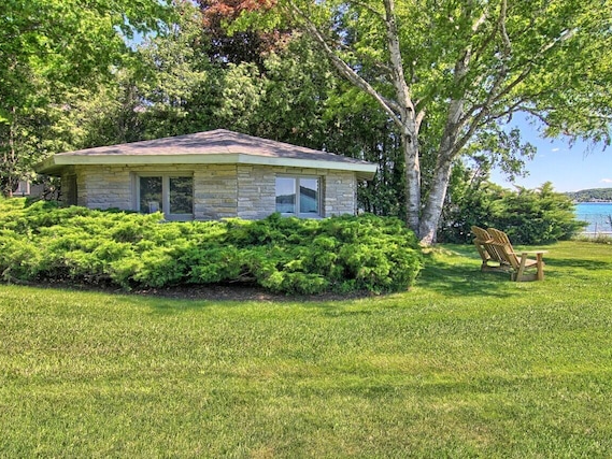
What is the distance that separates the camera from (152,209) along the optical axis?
1036 cm

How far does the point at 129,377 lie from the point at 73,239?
164 inches

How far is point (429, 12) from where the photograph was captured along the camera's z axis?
1207cm

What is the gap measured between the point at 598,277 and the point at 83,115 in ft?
56.0

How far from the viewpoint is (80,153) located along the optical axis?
9651mm

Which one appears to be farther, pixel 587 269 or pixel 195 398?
pixel 587 269

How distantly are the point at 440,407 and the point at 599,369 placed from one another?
1.82 meters

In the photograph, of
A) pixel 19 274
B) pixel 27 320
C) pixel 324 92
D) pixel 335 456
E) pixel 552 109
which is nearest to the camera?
pixel 335 456

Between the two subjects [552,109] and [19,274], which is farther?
[552,109]

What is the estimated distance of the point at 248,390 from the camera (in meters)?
3.43

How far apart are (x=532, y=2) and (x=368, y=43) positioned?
6.64 metres

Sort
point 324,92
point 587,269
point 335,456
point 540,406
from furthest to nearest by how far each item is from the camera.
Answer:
point 324,92 > point 587,269 > point 540,406 > point 335,456

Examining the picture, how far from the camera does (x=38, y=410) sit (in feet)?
10.1

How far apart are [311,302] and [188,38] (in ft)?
50.7

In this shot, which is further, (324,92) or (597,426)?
(324,92)

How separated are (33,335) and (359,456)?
3.73 m

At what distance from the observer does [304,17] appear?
12722 millimetres

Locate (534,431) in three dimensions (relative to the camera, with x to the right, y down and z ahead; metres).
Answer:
(1.52, 1.35, 2.84)

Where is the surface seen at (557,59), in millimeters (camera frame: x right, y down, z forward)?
(6030, -4068, 10152)

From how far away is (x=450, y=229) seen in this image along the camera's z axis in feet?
62.0

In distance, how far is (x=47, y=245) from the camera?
6.90m

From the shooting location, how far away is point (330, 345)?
4.46m

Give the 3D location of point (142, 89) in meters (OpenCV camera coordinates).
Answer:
(-6.16, -5.28, 16.34)
